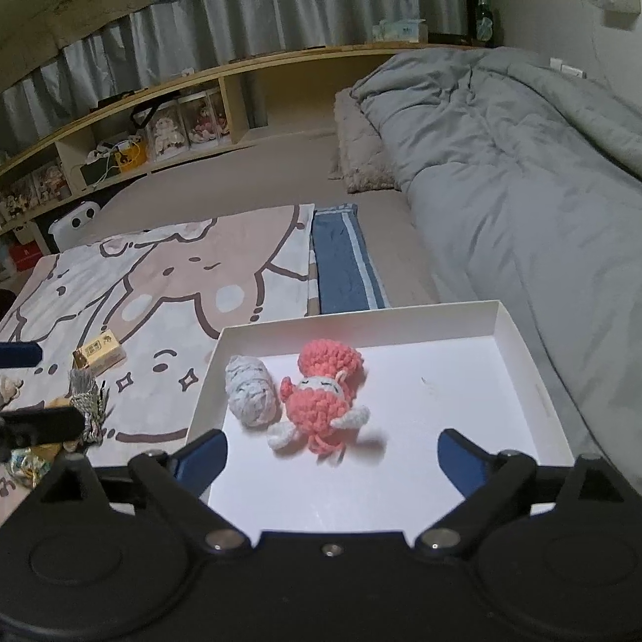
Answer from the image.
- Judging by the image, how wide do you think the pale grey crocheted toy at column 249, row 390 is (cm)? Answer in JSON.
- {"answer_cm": 5.1}
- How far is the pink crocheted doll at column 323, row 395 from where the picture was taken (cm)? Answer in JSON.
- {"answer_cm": 31.6}
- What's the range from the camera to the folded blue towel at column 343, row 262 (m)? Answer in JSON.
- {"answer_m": 0.550}
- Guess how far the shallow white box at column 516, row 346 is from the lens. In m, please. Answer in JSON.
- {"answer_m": 0.344}
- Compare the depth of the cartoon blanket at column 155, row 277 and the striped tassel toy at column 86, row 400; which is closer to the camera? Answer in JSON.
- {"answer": "striped tassel toy"}
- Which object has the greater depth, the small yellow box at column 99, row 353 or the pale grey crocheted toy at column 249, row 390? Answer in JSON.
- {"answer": "small yellow box"}
